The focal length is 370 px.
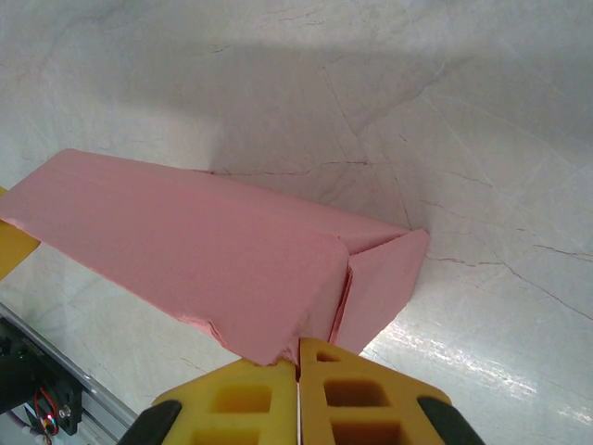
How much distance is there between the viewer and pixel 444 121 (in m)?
0.173

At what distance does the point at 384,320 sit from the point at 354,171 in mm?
81

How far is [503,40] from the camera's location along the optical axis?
156 mm

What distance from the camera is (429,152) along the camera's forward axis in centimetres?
17.8

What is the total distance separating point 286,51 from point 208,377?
0.192 m

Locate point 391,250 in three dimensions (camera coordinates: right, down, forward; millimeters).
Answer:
(38, 10, 140)

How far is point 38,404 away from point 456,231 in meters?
0.516

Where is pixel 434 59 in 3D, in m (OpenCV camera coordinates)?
(0.067, -0.078, 0.171)

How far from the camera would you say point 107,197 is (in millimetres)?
143

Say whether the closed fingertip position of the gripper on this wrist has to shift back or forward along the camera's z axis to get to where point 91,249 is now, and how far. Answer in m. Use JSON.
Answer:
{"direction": "forward", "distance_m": 0.032}

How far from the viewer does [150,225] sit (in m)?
0.126

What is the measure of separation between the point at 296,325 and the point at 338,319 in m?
0.027

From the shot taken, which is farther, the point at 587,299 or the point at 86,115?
the point at 86,115

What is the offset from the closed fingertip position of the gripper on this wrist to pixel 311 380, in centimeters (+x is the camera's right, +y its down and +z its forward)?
(0.2, -0.5, -2.4)

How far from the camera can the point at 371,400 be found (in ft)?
0.232

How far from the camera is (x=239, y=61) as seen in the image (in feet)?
0.755

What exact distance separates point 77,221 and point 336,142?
133mm

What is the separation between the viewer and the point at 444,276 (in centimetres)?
18.3

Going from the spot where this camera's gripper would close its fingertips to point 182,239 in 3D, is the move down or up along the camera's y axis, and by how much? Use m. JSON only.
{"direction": "up", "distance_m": 0.030}

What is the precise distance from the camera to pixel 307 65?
0.677ft

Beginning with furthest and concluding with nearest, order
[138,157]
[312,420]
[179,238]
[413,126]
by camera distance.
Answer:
[138,157] > [413,126] > [179,238] > [312,420]

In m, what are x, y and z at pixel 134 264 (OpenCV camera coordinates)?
(-0.050, 0.013, 0.116)

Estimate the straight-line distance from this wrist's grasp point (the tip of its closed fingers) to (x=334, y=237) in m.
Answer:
0.036

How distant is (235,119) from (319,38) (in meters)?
0.073

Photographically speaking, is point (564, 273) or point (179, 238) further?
point (564, 273)

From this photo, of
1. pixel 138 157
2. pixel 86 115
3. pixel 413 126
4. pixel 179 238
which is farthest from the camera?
pixel 86 115

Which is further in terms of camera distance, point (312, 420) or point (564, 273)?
point (564, 273)
